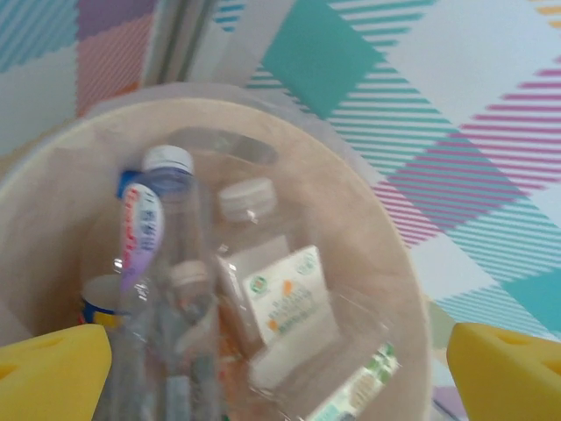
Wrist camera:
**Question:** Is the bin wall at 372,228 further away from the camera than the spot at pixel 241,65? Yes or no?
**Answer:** No

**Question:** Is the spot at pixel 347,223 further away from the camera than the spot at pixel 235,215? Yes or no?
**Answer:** Yes

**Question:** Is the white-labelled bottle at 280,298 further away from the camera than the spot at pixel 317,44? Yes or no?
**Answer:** No

